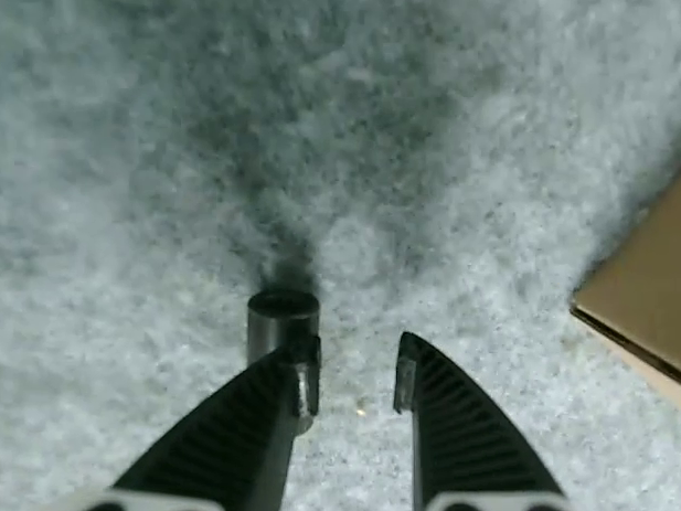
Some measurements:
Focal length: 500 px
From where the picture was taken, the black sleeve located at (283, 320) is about 4 inches away.
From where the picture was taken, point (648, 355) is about 5 inches away.
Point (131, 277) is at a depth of 5 inches.
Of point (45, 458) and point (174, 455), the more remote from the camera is point (45, 458).
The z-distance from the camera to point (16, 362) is 5 inches.
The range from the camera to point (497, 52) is 5 inches.
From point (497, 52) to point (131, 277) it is 4 inches.
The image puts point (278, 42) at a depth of 4 inches.
